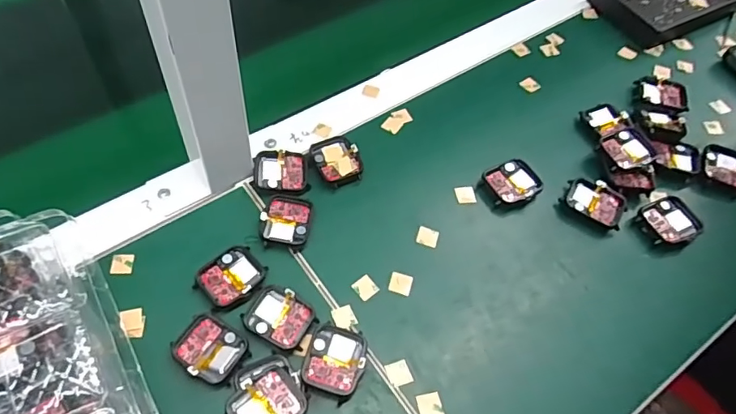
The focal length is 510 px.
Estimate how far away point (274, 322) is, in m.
0.348
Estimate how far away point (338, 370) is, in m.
0.335
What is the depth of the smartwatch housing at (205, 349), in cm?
33.9
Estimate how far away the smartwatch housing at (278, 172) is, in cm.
41.9
